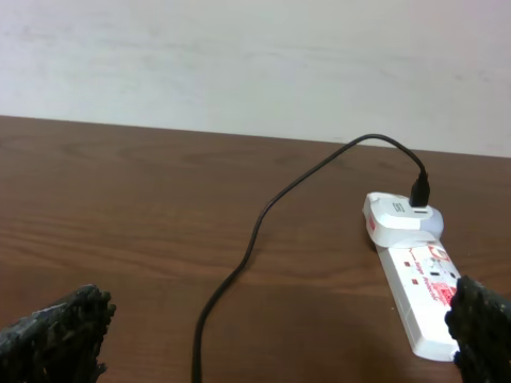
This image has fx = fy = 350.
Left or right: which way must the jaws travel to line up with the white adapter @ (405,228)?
right
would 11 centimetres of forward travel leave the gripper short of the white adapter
yep
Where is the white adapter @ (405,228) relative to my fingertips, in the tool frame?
right: 12.5 centimetres / down: 9.6 centimetres / forward: 20.9 centimetres
